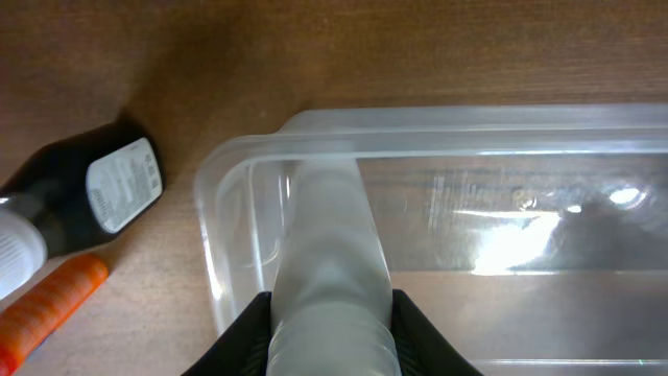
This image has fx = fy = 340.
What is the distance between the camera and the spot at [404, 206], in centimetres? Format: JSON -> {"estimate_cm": 21.3}
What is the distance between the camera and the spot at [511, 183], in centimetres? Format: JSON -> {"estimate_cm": 20.6}
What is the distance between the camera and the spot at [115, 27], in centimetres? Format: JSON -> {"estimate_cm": 17.7}
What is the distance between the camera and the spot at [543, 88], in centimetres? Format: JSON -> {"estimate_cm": 18.4}
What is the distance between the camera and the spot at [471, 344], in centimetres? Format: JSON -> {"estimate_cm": 25.9}
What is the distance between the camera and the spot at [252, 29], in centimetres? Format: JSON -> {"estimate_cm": 17.5}
